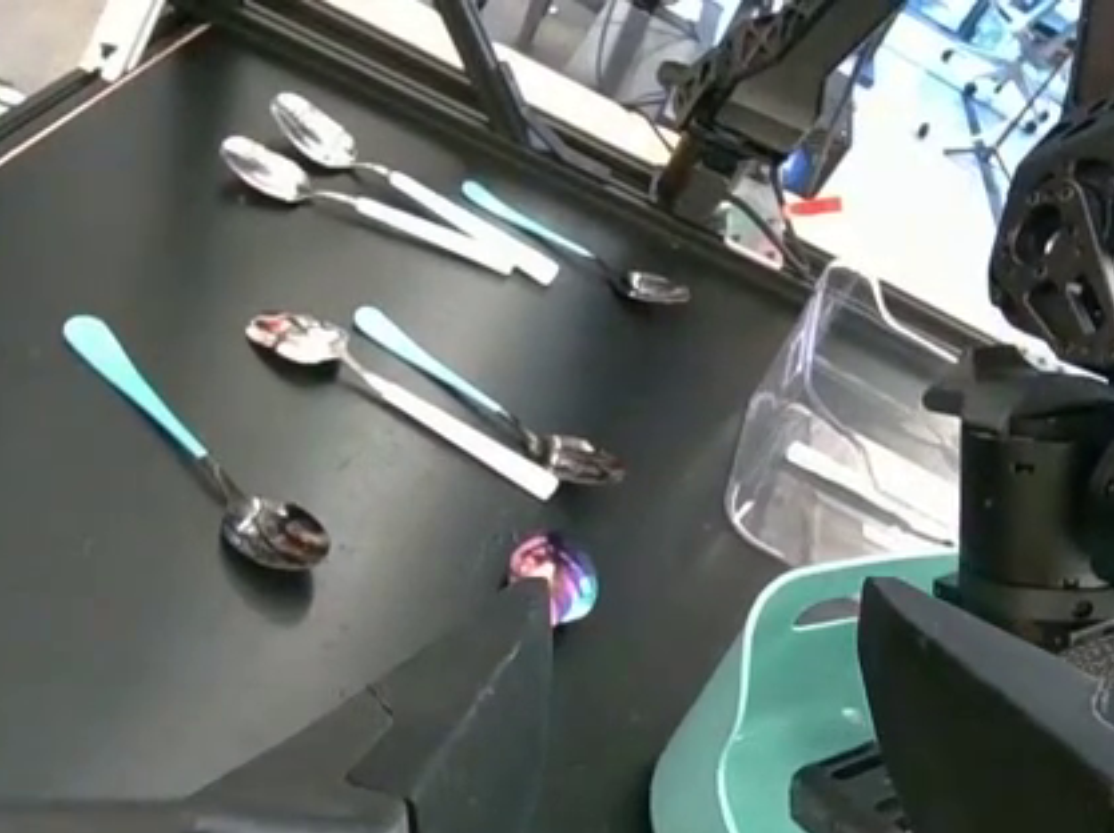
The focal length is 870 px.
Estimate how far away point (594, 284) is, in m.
0.596
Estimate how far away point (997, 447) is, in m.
0.265
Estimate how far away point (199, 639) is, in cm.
33.4
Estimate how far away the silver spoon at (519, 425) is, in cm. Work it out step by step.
Physical span ≈ 16.3 cm
Edges: (357, 325), (611, 482)
Apparent span = sqrt((611 - 357)^2 + (482 - 325)^2) = 299 px
Distance = focal length * physical span / apparent span = 870 * 16.3 / 299 = 47.4 cm
